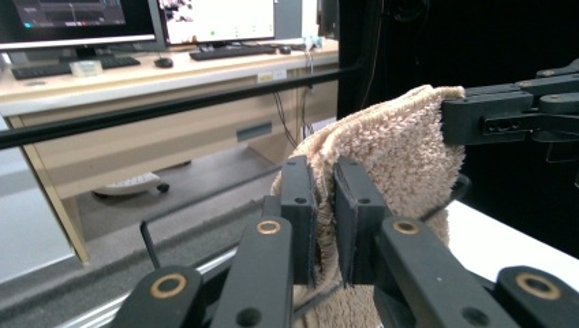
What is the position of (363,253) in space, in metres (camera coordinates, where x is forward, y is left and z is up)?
(0.078, -0.019, -0.023)

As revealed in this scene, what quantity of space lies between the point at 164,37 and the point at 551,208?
5.810ft

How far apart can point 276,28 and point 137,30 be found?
2.477ft

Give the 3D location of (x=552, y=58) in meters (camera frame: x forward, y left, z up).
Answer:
(0.966, -0.861, 0.348)

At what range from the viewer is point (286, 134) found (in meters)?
1.75

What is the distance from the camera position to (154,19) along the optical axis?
4.638 ft

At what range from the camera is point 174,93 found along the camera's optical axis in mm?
1207

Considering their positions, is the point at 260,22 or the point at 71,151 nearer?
the point at 71,151

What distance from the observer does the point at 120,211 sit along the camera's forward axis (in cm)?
157.5

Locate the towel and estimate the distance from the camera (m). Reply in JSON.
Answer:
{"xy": [395, 157], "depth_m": 0.137}

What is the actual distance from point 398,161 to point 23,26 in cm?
159.8

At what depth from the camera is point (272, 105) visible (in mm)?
1570

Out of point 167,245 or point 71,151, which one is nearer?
point 71,151

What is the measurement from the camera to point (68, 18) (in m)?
1.23

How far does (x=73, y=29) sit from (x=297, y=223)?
1612 mm

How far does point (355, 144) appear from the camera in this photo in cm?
12.1

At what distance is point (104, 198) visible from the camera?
65.76 inches

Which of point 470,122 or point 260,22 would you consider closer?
point 470,122
